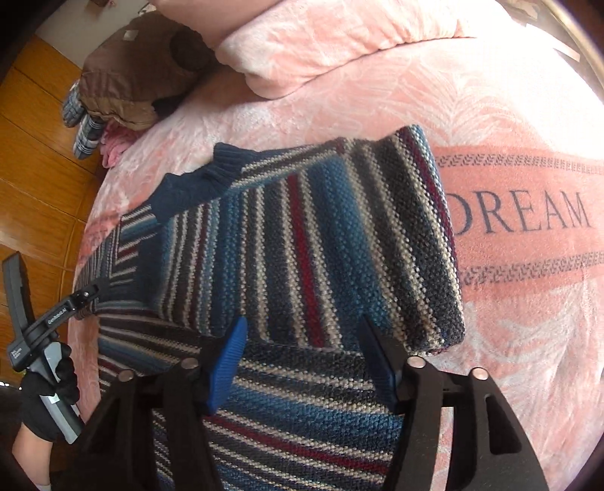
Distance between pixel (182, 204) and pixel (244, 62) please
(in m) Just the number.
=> 0.215
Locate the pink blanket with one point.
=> (490, 302)
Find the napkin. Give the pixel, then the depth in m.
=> can't see any napkin
